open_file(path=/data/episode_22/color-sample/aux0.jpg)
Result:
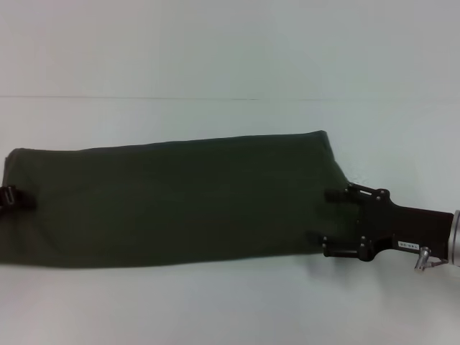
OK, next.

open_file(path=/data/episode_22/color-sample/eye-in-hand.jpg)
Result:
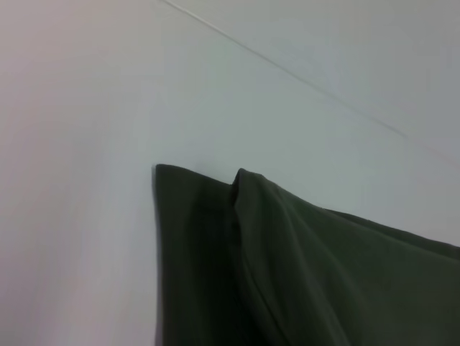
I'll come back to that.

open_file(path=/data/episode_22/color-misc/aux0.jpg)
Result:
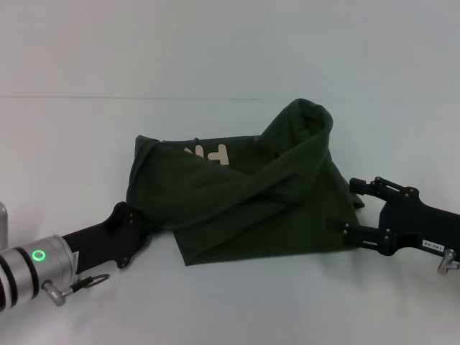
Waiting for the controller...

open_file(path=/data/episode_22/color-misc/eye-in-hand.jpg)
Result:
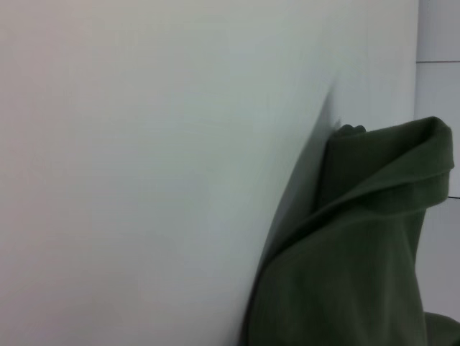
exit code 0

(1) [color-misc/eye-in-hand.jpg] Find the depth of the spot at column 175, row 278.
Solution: 11.3 centimeters
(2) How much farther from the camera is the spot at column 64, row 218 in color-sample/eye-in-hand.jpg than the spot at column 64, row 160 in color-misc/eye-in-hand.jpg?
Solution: 12.1 centimeters
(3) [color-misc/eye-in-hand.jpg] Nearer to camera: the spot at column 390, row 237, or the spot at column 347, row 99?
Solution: the spot at column 390, row 237
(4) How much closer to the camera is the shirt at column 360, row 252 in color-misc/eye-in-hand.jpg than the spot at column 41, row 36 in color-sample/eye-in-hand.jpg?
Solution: 5.2 centimeters
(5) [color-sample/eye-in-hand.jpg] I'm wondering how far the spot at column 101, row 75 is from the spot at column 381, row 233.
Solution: 22.4 centimeters
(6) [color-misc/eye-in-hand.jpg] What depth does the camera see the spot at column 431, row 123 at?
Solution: 22.1 centimeters
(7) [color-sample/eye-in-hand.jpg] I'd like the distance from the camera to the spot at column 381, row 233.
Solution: 32.7 centimeters
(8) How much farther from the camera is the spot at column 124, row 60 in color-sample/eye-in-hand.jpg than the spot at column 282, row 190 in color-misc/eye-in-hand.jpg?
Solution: 9.1 centimeters
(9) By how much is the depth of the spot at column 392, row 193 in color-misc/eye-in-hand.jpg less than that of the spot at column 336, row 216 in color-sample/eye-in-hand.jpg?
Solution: 10.5 centimeters
